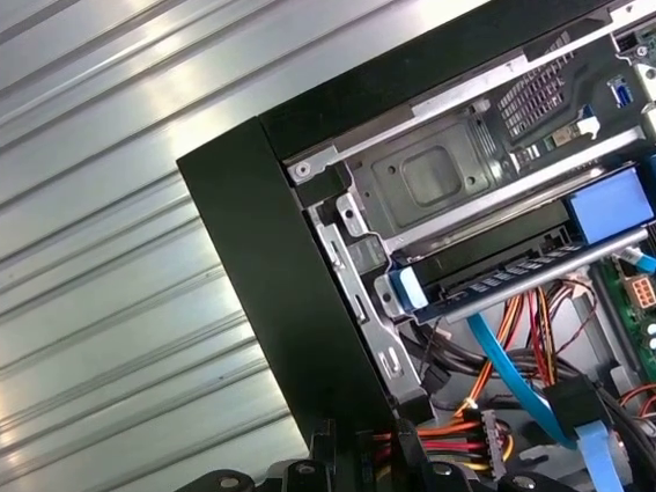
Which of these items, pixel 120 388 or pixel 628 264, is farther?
pixel 120 388

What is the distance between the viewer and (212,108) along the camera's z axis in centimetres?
35.1

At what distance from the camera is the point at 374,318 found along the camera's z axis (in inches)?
6.71

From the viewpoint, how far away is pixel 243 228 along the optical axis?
170 millimetres

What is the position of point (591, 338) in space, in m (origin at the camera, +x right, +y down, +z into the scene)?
(0.187, 0.066, 0.317)

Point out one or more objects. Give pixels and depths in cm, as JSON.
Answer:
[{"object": "disk", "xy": [502, 277], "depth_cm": 18.4}]

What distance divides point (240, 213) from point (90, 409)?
288 millimetres

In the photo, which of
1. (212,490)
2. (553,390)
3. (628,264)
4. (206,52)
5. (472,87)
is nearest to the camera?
(212,490)

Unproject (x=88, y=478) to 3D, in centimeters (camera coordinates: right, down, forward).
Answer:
(-19.4, 18.8, 36.3)

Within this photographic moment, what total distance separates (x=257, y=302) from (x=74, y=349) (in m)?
0.270

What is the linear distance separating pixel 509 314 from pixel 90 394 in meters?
0.322

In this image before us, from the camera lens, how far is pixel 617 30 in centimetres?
16.5

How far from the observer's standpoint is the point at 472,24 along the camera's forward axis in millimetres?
160

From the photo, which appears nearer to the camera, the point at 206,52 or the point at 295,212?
the point at 295,212

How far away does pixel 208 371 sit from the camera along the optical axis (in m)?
0.354

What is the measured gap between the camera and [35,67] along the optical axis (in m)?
0.363

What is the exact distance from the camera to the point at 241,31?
1.140 feet

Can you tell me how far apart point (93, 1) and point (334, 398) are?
36.0 centimetres
